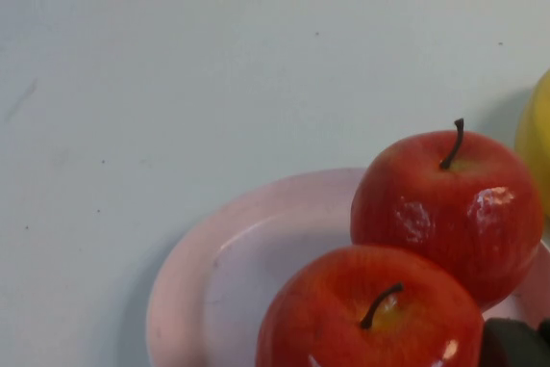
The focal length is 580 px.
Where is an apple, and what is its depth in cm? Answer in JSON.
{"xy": [449, 196], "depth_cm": 21.9}
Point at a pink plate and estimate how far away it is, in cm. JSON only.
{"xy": [218, 281], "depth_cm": 29.2}
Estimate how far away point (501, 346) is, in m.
0.10
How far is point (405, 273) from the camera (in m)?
0.19
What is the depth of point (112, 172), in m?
0.37
